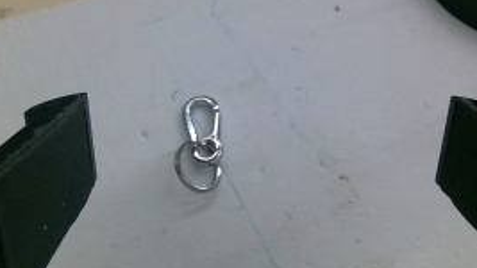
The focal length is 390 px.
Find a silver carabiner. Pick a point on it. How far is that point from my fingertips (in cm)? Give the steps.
Where the fingertips would meet: at (260, 116), depth ≈ 11.4 cm
Silver carabiner: at (206, 145), depth ≈ 23.7 cm
Forward = object depth - fingertip depth = 23.7 - 11.4 = 12.3 cm
Right of the fingertips ≈ -2.2 cm
Down from the fingertips ≈ 2.6 cm
Total distance = sqrt(forward^2 + right^2 + down^2) = sqrt(12.3^2 + (-2.2)^2 + 2.6^2) = 12.8 cm
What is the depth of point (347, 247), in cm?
20.7
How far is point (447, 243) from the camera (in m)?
0.210
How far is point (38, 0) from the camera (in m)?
0.336
